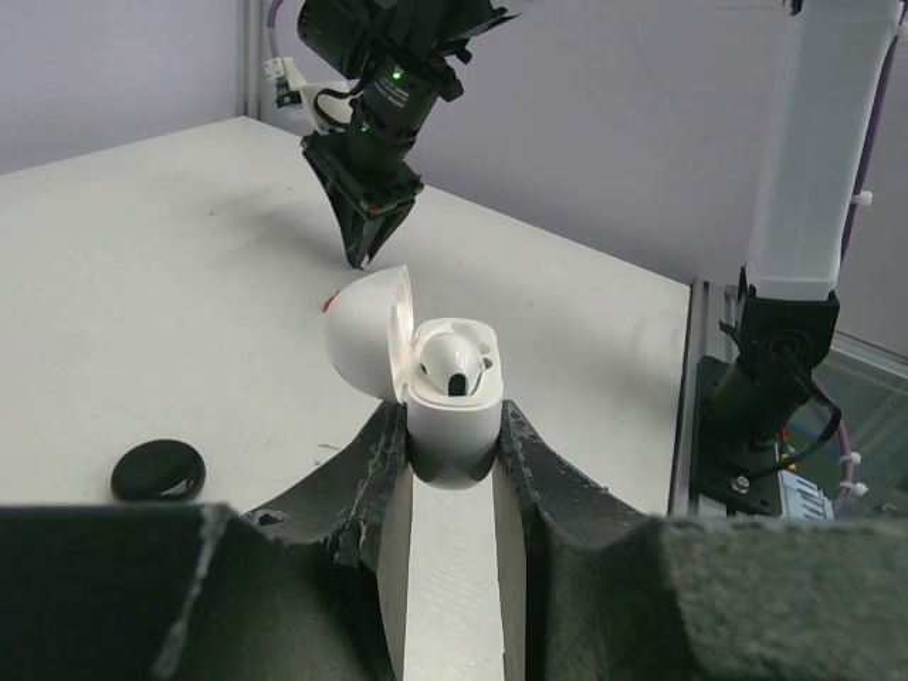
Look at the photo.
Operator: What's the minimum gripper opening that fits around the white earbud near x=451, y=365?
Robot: 0.013 m
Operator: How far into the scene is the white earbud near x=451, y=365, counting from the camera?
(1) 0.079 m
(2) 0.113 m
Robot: 2
